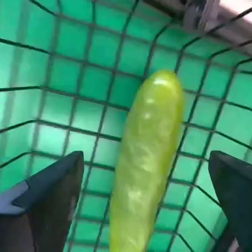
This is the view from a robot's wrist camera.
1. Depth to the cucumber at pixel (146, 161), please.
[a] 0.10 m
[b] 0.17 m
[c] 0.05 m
b
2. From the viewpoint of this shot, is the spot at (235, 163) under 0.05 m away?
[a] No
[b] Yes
a
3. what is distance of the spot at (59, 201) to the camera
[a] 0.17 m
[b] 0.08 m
b
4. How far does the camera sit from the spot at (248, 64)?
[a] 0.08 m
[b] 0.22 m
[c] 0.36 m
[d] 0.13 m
b
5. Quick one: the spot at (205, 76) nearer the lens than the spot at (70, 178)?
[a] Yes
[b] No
b
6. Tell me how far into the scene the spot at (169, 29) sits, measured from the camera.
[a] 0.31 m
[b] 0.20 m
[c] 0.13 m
b
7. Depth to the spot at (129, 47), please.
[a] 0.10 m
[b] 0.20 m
b
